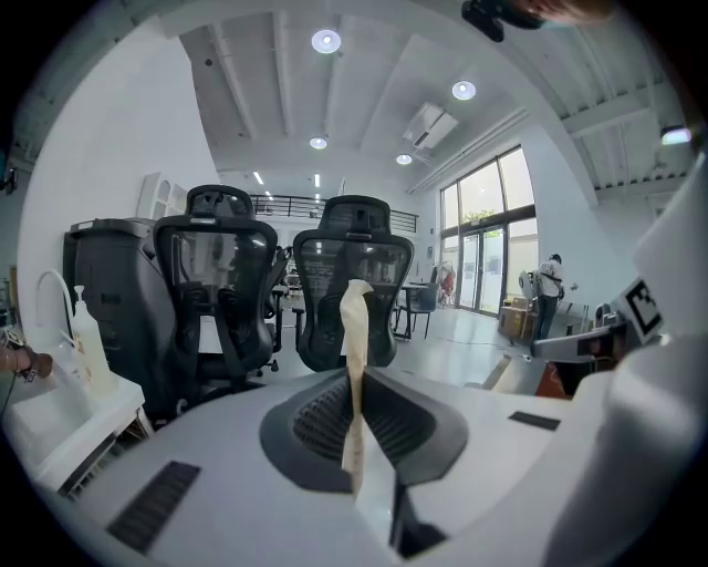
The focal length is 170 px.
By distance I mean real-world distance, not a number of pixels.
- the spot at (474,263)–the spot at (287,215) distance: 6.21 m
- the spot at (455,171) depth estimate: 4.21 m
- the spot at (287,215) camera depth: 5.41 m
